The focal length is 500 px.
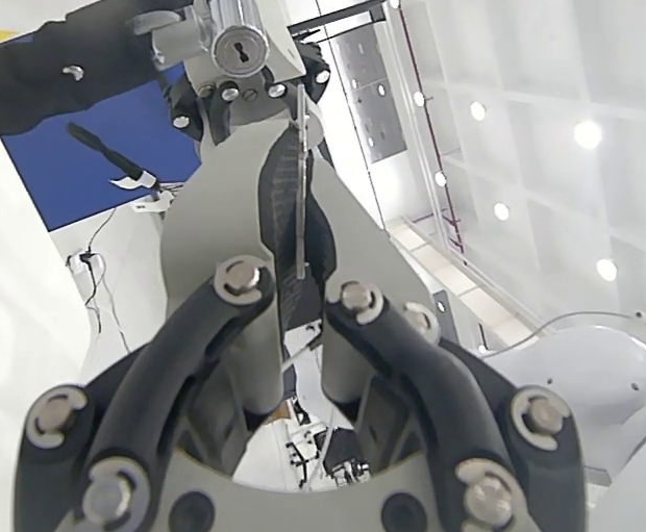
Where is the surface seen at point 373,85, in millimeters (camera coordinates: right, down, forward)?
(637, -2216, 5948)

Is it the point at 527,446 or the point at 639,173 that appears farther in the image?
the point at 639,173

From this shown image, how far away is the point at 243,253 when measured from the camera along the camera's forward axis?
0.333 ft

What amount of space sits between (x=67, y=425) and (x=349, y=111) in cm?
626.8

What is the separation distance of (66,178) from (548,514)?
1120 millimetres

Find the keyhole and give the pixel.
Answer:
(241,50)

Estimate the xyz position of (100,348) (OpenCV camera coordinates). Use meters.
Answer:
(-0.983, 0.362, 2.261)

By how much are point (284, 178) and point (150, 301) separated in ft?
10.46

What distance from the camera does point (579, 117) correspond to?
392.1 centimetres

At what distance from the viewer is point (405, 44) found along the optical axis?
5.77 meters

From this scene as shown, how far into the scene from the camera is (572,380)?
478mm

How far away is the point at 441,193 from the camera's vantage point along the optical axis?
6452mm

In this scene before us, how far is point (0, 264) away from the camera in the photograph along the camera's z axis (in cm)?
47.0

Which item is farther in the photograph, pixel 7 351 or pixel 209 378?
pixel 7 351

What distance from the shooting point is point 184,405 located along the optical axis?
0.08 metres

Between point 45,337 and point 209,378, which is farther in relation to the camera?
point 45,337

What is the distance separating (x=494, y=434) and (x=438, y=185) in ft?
21.64

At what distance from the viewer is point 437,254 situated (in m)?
6.71
